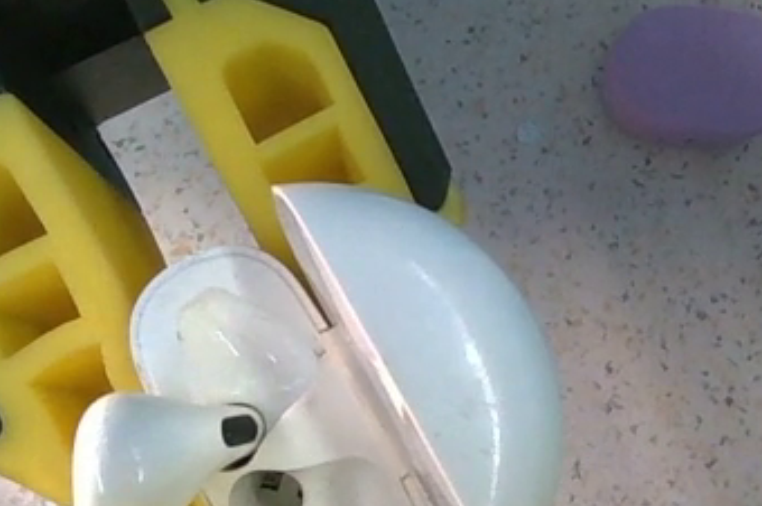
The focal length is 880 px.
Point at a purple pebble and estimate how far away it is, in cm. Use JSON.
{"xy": [693, 72], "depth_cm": 27.2}
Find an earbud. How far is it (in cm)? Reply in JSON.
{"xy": [146, 451], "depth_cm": 8.7}
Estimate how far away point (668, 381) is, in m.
0.286
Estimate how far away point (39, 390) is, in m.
0.101
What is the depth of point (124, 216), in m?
0.117
